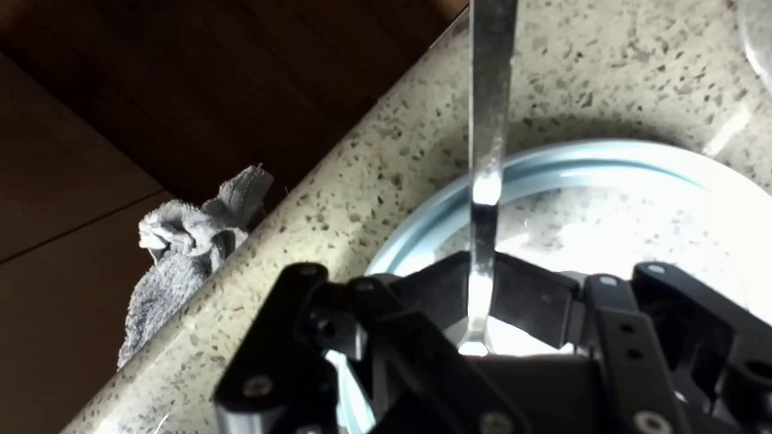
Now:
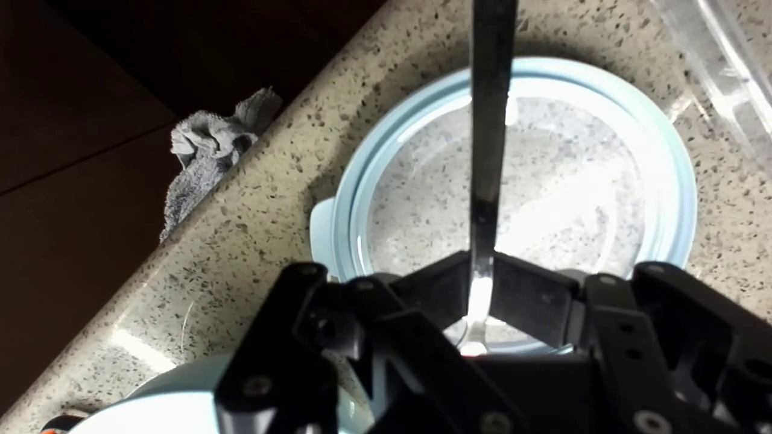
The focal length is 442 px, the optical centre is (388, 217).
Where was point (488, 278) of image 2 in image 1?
moved
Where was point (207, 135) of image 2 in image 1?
[181, 230]
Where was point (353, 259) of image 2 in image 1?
hidden
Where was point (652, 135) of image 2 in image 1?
[756, 232]
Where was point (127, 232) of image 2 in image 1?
[96, 322]
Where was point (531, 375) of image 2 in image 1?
on the gripper
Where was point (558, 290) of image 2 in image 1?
on the gripper
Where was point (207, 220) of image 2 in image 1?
[171, 354]
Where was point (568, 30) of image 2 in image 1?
[644, 105]
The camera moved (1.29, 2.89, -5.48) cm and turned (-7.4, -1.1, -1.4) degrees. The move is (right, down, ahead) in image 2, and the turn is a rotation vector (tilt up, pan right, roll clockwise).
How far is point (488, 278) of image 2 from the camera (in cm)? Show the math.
In image 1: it moved, so can't triangulate
Depth ≈ 15.0 cm
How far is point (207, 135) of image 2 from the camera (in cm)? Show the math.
In image 1: (181, 230)
Lens distortion: small
Corrected for the turn = (181, 230) rotated by (7.4, 1.1, 1.4) degrees = (191, 168)
Parallax in y = 168 − 135 = 33 px
Pixels from centre = 168 − 217 = -49 px
Depth = (focal length × move down − pixels from centre × move ahead) / parallax = (442 × 2.89 − (-49) × (-5.48)) / 33 = (1277.38 − 268.52) / 33 = 1008.86 / 33 = 30.6 cm
